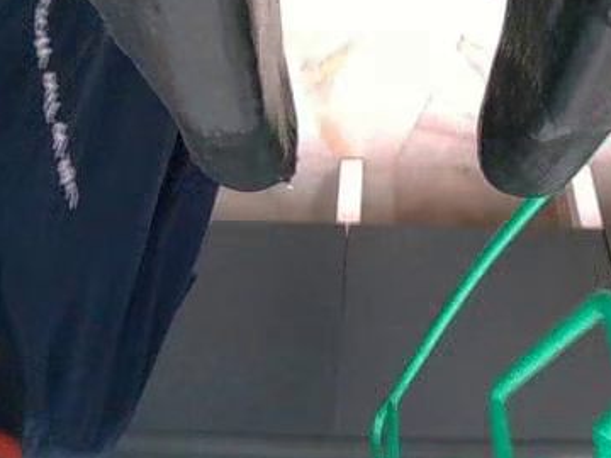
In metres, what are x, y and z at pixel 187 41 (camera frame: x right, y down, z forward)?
(-0.011, -0.018, 0.065)

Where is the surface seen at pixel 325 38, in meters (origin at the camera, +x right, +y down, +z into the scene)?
(0.030, -0.279, 0.989)

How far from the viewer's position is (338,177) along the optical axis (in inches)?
47.97

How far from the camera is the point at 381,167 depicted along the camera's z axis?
1.19 meters

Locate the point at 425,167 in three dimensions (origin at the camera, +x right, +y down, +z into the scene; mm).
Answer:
(212, -110, 1183)

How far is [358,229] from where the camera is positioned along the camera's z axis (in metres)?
1.07

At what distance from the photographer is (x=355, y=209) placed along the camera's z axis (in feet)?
4.03

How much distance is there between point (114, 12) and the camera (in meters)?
0.07

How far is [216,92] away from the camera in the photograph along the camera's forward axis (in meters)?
0.07

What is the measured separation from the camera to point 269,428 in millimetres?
863

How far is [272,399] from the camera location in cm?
88.6

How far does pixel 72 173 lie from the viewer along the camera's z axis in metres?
0.36
